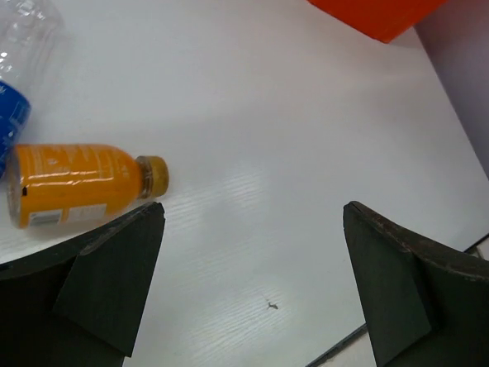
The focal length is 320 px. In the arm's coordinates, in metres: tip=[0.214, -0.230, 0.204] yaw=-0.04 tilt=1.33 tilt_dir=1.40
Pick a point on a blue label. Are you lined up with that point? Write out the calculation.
Blue label: pixel (15, 108)
Where the gripper would land if lowered straight down: (166, 262)
Error right in the picture ~ -0.138 m
Error up in the picture ~ 0.101 m
Picture right, in the arm's axes = (cos(yaw), sin(yaw)) = (cos(-0.04), sin(-0.04)) = (0.999, -0.040)
Picture up, in the arm's axes = (-sin(yaw), cos(yaw)) = (0.040, 0.999)
Move = error right * picture right + error up * picture up = -0.138 * (0.999, -0.040) + 0.101 * (0.040, 0.999) = (-0.134, 0.106) m
Target = tip + move = (0.214, -0.230) + (-0.134, 0.106) = (0.080, -0.124) m
Length of the move = sqrt((-0.134)**2 + 0.106**2) = 0.171 m
Lined up (within 0.02 m)? 0.171 >= 0.02, so no
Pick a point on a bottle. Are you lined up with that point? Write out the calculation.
Bottle: pixel (76, 183)
Where the gripper would land if lowered straight down: (166, 262)
Error right in the picture ~ -0.084 m
Error up in the picture ~ 0.043 m
Picture right, in the arm's axes = (cos(yaw), sin(yaw)) = (cos(-0.04), sin(-0.04)) = (0.999, -0.040)
Picture up, in the arm's axes = (-sin(yaw), cos(yaw)) = (0.040, 0.999)
Move = error right * picture right + error up * picture up = -0.084 * (0.999, -0.040) + 0.043 * (0.040, 0.999) = (-0.082, 0.046) m
Target = tip + move = (0.214, -0.230) + (-0.082, 0.046) = (0.132, -0.184) m
Length of the move = sqrt((-0.082)**2 + 0.046**2) = 0.094 m
Lined up (within 0.02 m)? 0.094 >= 0.02, so no
